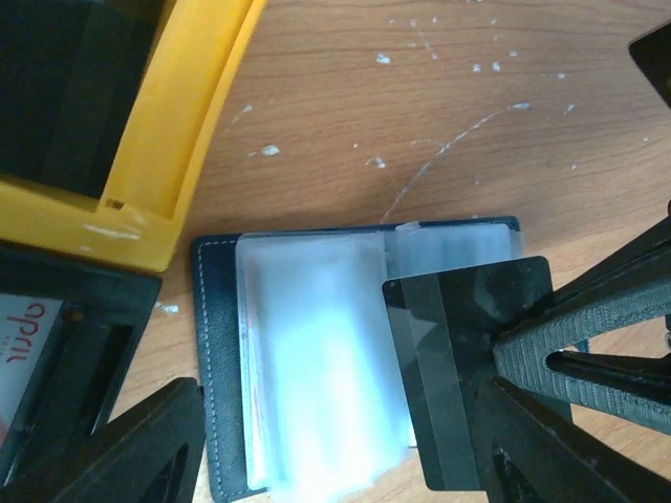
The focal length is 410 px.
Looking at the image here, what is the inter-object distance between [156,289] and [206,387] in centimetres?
5.3

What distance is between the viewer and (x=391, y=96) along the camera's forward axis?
18.5 cm

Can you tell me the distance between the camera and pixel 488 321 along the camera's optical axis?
13.7cm

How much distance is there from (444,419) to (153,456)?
10.4cm

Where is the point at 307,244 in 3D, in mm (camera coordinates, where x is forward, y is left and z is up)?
(159, 9, 3)

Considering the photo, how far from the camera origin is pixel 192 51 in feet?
0.379

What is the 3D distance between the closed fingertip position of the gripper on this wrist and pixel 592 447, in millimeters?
51

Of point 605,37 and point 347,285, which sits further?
point 605,37

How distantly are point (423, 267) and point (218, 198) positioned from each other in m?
0.091

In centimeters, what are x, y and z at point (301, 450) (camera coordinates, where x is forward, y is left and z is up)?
(16.2, 1.2, -7.8)

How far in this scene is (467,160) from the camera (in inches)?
7.90

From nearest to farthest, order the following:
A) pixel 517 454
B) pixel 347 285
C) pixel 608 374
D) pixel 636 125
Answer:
pixel 517 454
pixel 608 374
pixel 347 285
pixel 636 125

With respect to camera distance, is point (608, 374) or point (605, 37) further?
point (605, 37)

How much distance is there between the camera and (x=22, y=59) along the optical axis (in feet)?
0.437

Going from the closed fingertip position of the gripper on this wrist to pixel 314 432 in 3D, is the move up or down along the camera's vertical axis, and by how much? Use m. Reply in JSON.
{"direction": "down", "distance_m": 0.037}

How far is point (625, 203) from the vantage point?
24.2 cm

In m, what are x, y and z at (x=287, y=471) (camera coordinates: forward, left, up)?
(0.162, 0.018, -0.087)

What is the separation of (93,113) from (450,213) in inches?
6.04

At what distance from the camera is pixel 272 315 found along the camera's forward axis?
0.511ft

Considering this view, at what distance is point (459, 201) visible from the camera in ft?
0.654

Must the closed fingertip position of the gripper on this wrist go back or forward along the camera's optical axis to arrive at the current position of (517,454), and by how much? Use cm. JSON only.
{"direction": "back", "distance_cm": 1.7}

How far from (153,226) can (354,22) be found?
12.9 cm

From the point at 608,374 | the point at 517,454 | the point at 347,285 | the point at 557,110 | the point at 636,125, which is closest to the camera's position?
the point at 517,454

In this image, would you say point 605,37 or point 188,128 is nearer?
point 188,128

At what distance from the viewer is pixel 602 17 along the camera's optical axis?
0.233 meters

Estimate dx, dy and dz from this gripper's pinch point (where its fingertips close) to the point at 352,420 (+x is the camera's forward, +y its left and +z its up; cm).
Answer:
(7.3, -0.7, -3.4)
